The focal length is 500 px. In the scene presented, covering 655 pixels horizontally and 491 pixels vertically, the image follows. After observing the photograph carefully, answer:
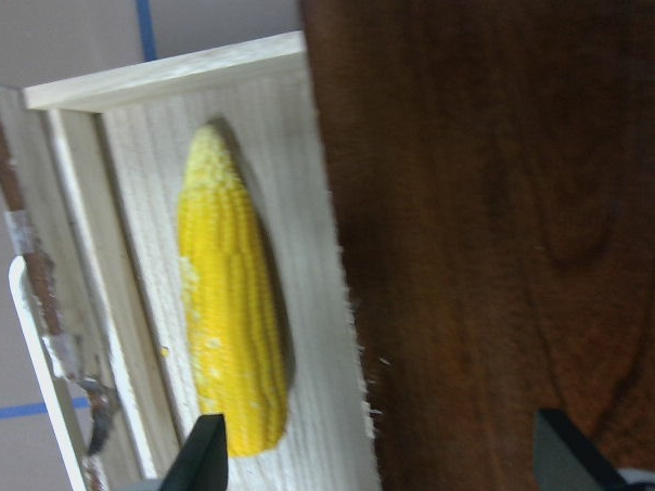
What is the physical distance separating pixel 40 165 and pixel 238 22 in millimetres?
217

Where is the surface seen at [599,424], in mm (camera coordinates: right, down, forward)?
(133, 88, 245)

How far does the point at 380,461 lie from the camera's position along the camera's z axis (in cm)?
24.5

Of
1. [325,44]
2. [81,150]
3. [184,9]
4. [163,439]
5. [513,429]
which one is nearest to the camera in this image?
[325,44]

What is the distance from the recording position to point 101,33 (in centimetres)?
41.0

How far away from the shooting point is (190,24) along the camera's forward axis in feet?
1.348

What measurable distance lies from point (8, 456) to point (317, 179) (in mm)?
391

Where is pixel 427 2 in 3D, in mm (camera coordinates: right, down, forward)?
(44, -106, 219)

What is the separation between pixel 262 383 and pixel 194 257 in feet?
0.280

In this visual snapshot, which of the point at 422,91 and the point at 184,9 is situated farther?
the point at 184,9

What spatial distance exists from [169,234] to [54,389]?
11.2 cm

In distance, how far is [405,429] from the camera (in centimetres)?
24.1

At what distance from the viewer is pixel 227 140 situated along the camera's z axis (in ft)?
1.042

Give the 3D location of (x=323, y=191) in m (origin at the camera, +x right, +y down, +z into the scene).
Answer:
(-0.002, -0.034, 0.319)

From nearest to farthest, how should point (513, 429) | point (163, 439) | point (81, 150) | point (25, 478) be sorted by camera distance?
point (513, 429) → point (81, 150) → point (163, 439) → point (25, 478)

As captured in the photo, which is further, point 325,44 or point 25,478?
point 25,478

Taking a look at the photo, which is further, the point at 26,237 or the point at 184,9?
the point at 184,9

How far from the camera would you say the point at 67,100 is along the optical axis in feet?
0.855

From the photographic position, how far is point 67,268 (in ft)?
0.884

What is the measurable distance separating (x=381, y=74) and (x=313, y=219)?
0.121 m

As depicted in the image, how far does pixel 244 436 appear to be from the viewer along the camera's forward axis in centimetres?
30.6

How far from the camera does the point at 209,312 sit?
0.929 ft

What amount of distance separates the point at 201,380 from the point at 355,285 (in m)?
0.121
